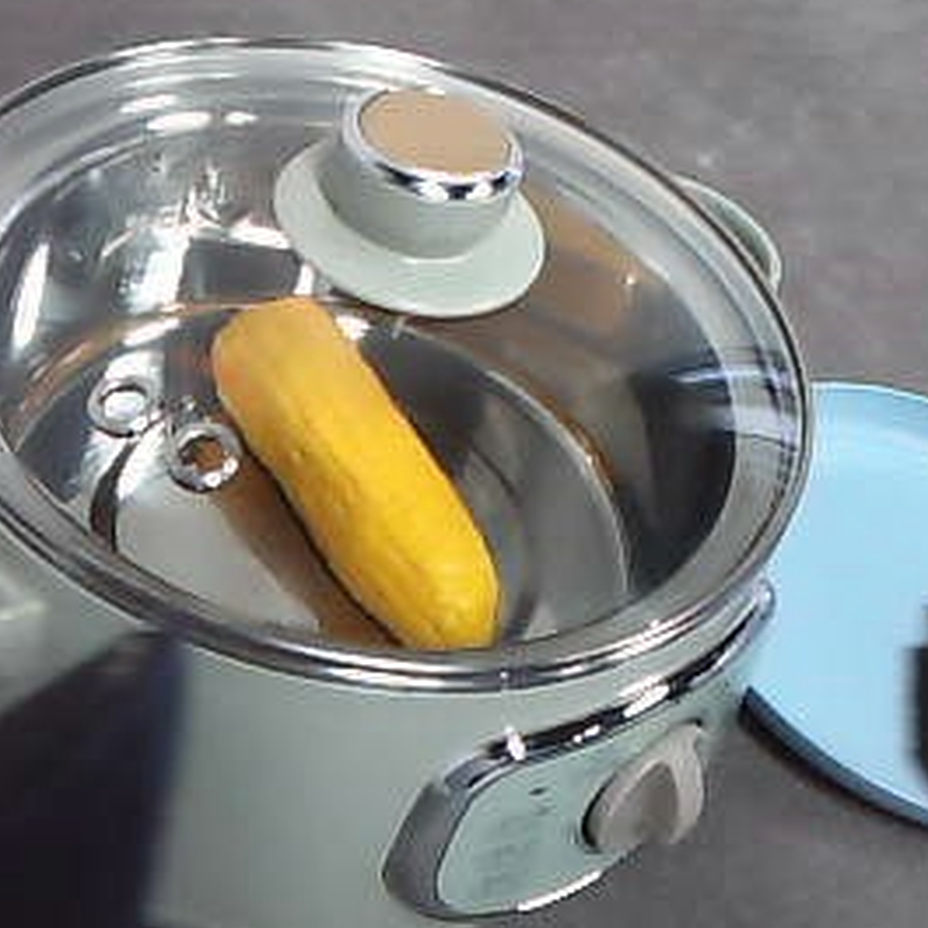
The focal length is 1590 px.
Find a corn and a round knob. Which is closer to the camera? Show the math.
Corn: at (348, 471), depth ~ 45.6 cm
Round knob: at (414, 169), depth ~ 38.0 cm
Depths: 38.0 < 45.6
Closer to the camera: round knob
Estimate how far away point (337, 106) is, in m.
0.492
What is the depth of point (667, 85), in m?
0.816
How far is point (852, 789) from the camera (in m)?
0.510
